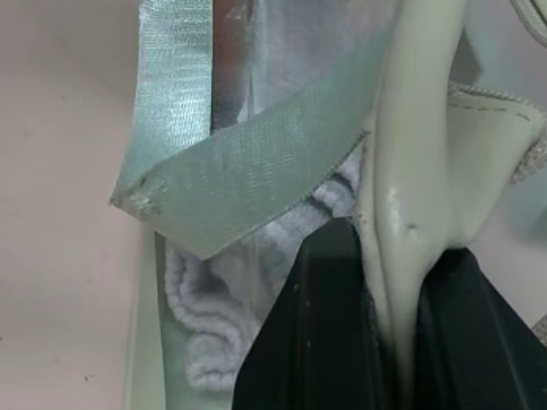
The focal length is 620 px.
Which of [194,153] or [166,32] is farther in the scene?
[166,32]

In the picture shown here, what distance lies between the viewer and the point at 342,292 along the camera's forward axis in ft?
0.222

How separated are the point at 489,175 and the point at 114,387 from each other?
140 millimetres

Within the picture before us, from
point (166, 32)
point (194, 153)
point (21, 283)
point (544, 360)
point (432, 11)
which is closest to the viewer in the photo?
point (544, 360)

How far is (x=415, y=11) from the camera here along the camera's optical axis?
9.0 centimetres

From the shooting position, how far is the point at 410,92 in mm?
84

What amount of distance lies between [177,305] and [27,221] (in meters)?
0.059

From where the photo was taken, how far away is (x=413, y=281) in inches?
2.78

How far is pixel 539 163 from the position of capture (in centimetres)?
8.9

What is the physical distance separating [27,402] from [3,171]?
7.8cm

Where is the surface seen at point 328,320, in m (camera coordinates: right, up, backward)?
(0.006, -0.012, -0.065)

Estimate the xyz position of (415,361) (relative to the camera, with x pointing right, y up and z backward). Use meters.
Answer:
(0.016, -0.017, -0.069)

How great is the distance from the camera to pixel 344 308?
66 millimetres

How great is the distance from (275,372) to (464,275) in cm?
2.4

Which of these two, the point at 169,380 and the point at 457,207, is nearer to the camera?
the point at 457,207

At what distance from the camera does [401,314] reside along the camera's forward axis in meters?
0.070

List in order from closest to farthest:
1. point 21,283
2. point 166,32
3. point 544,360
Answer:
point 544,360 < point 166,32 < point 21,283

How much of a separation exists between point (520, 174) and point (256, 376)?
0.155ft

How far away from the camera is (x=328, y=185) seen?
0.116 meters

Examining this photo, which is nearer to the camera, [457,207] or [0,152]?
[457,207]

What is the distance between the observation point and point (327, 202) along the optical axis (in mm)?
121

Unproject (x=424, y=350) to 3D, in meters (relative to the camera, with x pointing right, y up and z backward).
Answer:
(0.016, -0.015, -0.066)
